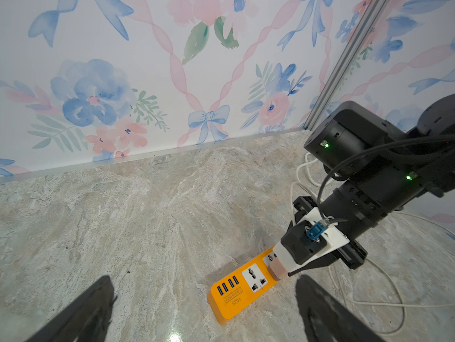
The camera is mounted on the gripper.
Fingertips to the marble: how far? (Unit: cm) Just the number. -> 32
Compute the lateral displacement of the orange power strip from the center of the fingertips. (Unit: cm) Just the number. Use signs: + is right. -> 7
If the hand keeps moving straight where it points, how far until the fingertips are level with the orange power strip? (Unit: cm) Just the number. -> 15
